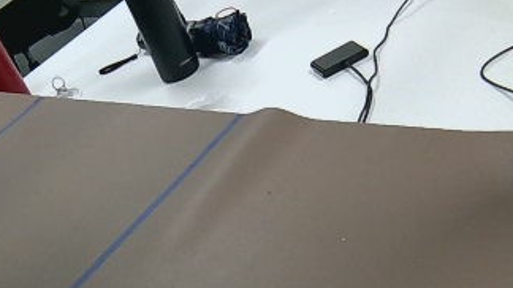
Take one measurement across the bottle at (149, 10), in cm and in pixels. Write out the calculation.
True size ≈ 6.8 cm
Endpoints: (134, 18), (173, 0)
Apparent size = √((173 − 134)² + (18 − 0)²) = 43 px
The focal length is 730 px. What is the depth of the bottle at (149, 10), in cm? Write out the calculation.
Distance from the camera = focal length × true size ÷ apparent size = 730 × 6.8 ÷ 43 = 115.4 cm
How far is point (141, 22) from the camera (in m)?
1.164
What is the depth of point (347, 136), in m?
0.714
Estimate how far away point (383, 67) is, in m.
1.002
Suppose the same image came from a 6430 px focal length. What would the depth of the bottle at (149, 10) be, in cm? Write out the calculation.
Distance from the camera = focal length × true size ÷ apparent size = 6430 × 6.8 ÷ 43 = 1016.8 cm
